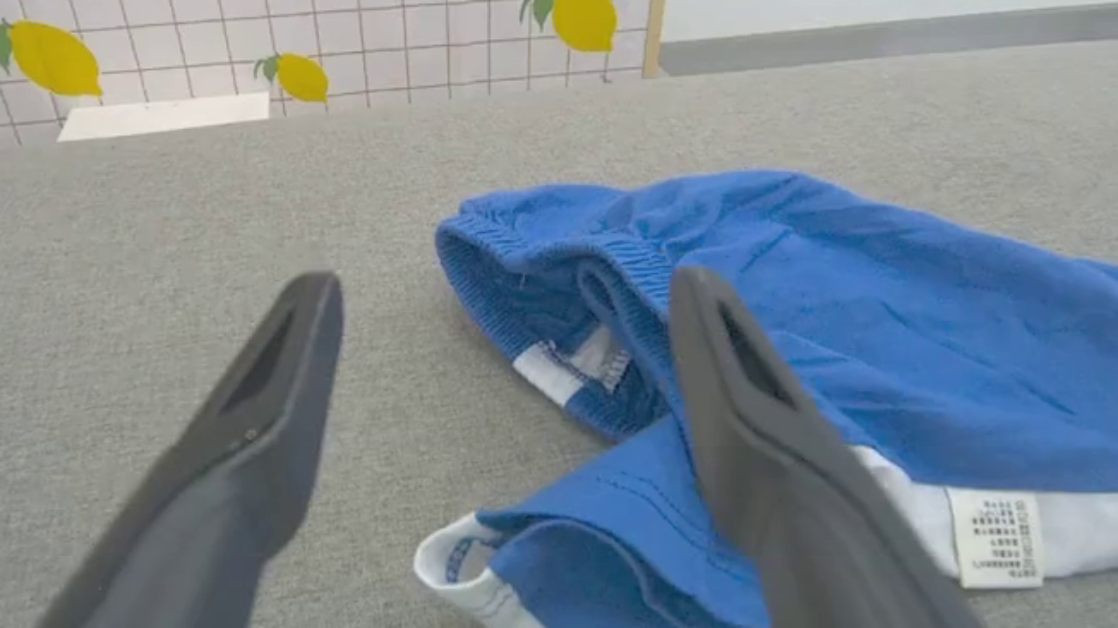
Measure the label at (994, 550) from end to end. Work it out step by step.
Actual span ≈ 2.6 cm
Endpoints: (994, 493), (994, 587)
Apparent span = 587 - 493 = 94 px
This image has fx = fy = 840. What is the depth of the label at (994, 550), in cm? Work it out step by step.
Distance from the camera = focal length * actual span / apparent span = 840 * 2.6 / 94 = 23.2 cm
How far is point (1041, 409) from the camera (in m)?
0.251
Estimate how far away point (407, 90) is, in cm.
99.3
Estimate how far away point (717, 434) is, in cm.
8.8
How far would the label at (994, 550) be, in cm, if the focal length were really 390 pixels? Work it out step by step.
Distance from the camera = focal length * actual span / apparent span = 390 * 2.6 / 94 = 10.8 cm
